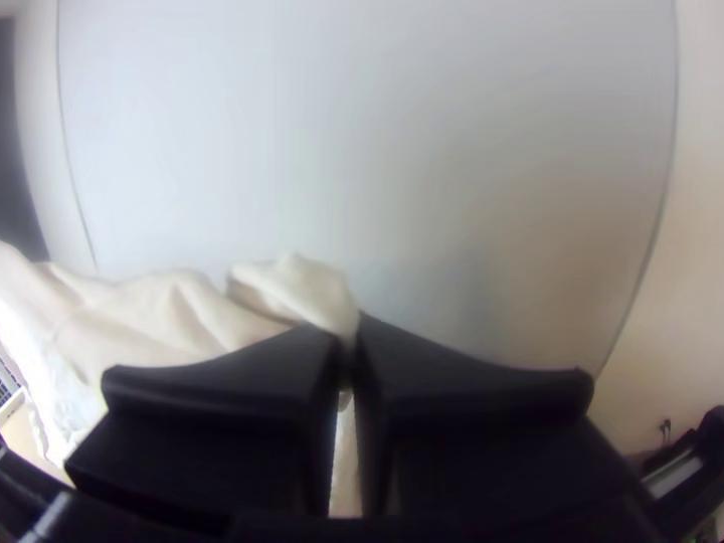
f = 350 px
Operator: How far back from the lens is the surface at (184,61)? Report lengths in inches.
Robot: 25.8
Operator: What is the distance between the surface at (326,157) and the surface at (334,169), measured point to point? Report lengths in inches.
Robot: 1.2
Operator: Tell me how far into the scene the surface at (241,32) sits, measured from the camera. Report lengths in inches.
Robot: 23.5
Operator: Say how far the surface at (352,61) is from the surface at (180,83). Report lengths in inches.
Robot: 17.9
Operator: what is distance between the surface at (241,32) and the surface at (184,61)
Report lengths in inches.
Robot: 7.3
